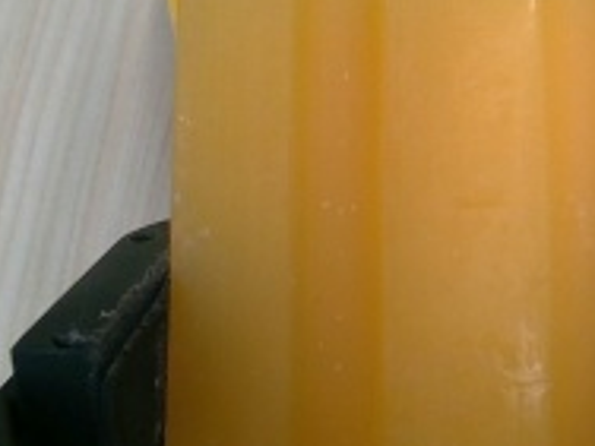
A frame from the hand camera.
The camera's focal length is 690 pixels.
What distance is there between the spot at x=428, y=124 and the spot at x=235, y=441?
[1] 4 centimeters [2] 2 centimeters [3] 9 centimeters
1
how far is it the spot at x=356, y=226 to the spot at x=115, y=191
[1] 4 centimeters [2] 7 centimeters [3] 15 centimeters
3
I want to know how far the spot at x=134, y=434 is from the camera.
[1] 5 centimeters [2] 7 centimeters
2
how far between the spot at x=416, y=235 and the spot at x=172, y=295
3 centimeters
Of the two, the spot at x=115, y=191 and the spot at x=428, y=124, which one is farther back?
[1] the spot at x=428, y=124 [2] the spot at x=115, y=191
2
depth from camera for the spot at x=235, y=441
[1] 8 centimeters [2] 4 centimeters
1
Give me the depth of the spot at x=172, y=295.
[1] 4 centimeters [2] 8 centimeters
2
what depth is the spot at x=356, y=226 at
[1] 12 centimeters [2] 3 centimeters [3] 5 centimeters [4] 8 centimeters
4
